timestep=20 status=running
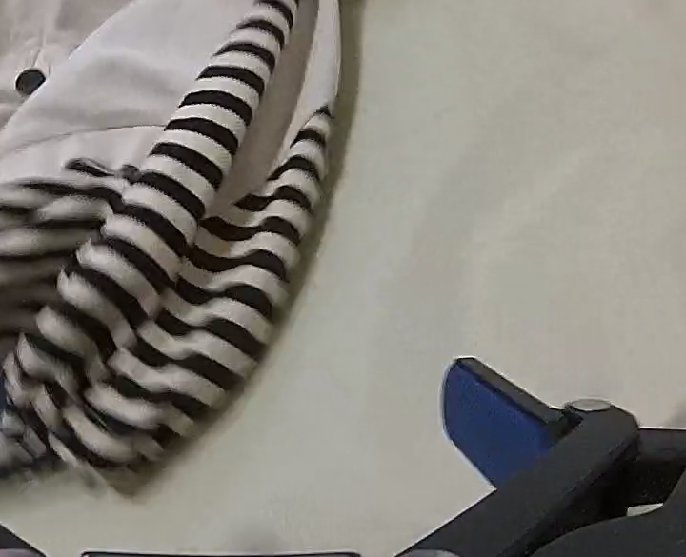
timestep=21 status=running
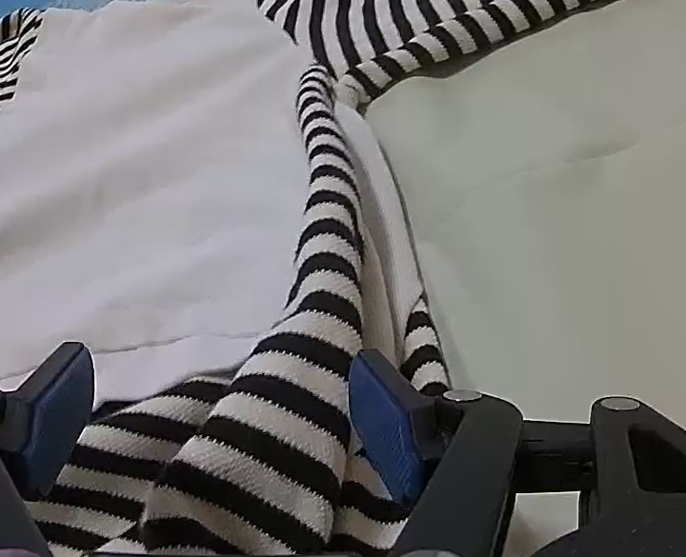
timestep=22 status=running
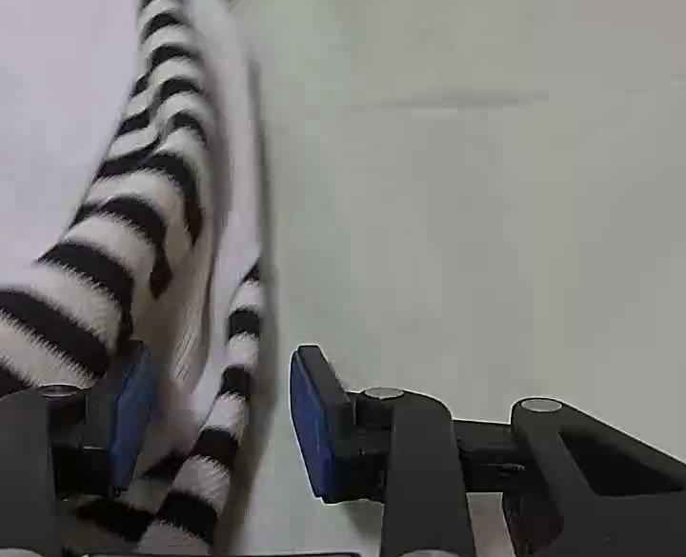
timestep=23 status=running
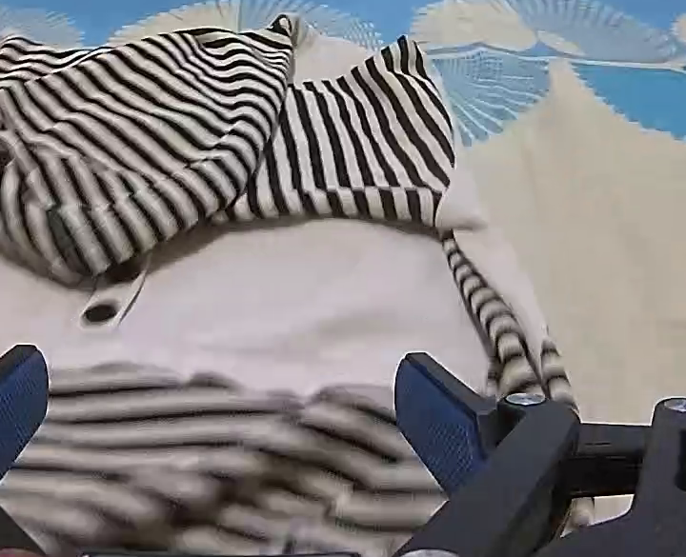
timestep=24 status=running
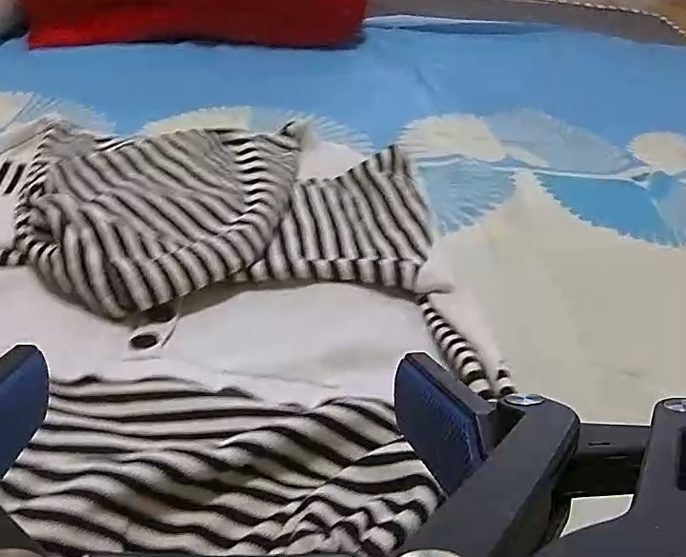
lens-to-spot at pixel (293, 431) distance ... 0.38 m
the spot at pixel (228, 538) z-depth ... 0.34 m
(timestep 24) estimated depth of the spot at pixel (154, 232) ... 0.54 m
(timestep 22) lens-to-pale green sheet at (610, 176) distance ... 0.20 m
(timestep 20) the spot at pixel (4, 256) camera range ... 0.30 m
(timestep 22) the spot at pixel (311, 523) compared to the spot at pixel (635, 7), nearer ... the spot at pixel (311, 523)
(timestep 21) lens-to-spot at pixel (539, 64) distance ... 0.32 m
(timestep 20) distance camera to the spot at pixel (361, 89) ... 0.37 m
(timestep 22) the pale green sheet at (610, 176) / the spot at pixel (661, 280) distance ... 0.04 m
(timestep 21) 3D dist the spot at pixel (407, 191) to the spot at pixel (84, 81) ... 0.27 m
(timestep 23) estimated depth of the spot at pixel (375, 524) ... 0.28 m
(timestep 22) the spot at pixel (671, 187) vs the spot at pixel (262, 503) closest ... the spot at pixel (262, 503)
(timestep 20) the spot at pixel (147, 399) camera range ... 0.28 m
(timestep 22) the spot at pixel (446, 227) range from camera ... 0.20 m
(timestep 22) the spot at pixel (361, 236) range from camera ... 0.20 m
